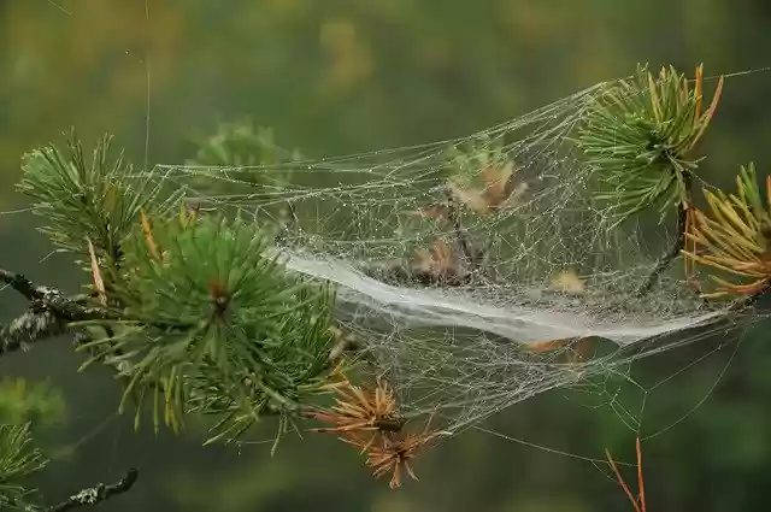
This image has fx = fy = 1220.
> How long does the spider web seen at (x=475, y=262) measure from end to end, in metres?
0.210 metres
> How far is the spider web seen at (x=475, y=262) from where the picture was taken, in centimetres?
40.0 centimetres
